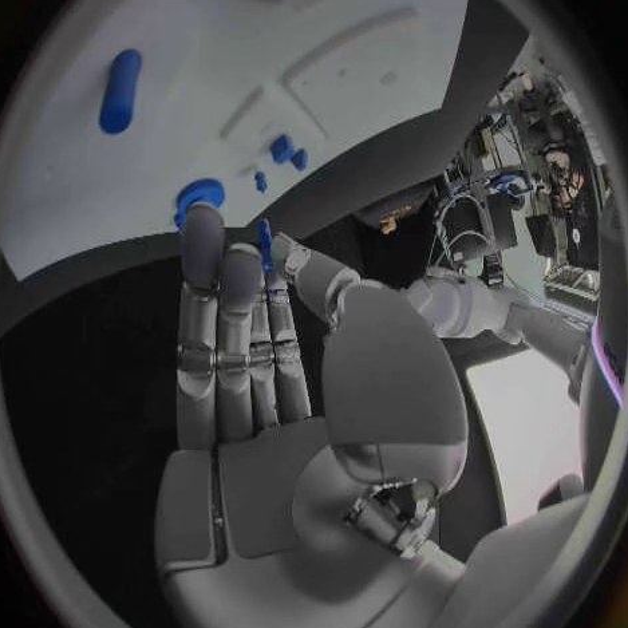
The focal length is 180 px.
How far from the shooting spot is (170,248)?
0.27 m

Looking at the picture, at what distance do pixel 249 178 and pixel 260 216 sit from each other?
0.474ft

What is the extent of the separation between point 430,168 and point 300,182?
1.268 ft

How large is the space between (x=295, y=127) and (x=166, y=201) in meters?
0.16

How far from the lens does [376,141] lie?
22.6 cm

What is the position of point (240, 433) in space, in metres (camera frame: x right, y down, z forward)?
(-0.039, 0.051, 0.084)

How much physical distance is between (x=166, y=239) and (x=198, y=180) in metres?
0.14

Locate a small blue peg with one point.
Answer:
[267, 239]

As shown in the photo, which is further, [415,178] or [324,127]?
[415,178]

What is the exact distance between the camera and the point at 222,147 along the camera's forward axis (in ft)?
0.45

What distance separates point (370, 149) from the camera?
24.6 centimetres

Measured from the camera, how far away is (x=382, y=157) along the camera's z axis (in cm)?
28.1

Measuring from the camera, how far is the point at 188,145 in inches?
4.27

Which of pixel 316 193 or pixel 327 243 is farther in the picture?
pixel 327 243

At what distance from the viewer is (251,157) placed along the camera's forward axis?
0.554 feet

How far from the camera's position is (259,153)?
0.17 meters

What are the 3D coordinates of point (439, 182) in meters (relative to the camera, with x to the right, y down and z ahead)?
(0.856, -0.712, 0.937)

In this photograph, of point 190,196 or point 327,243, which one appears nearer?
point 190,196
